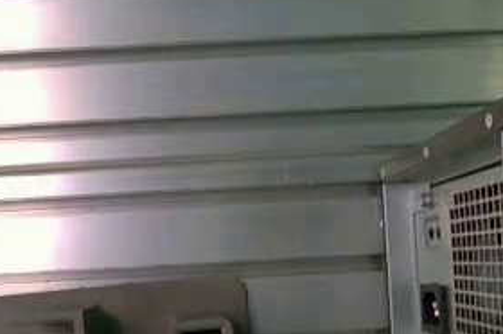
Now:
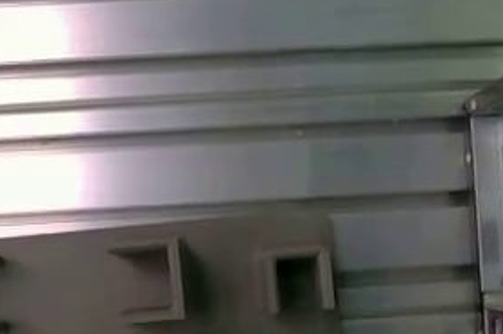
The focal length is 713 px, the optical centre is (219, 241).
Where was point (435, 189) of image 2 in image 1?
[351, 253]
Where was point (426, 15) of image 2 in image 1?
[341, 81]
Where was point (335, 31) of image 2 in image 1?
[250, 97]
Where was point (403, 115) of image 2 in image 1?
[317, 181]
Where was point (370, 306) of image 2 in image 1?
out of view
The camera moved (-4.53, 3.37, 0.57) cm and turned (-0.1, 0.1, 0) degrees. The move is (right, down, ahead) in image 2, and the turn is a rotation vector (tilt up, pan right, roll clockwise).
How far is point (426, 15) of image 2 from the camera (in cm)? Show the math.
Match in image 1: (341, 81)
Lens distortion: small
With the camera's turn undone = (341, 81) rotated by (0.1, -0.1, 0) degrees = (340, 80)
Parallax in x = 340 - 426 = -86 px
Pixels from centre = 340 - 219 = 121 px
Depth = (focal length × move right - pixels from centre × move ahead) / parallax = (713 × (-4.53) - 121 × 0.57) / (-86) = (-3229.89 - 68.97) / (-86) = -3298.86 / (-86) = 38.4 cm
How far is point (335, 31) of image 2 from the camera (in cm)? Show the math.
Match in image 1: (250, 97)
Lens distortion: small
With the camera's turn undone = (250, 97) rotated by (0.1, -0.1, 0) degrees = (249, 96)
Parallax in x = 249 - 335 = -86 px
Pixels from centre = 249 - 219 = 30 px
Depth = (focal length × move right - pixels from centre × move ahead) / parallax = (713 × (-4.53) - 30 × 0.57) / (-86) = (-3229.89 - 17.1) / (-86) = -3246.99 / (-86) = 37.8 cm
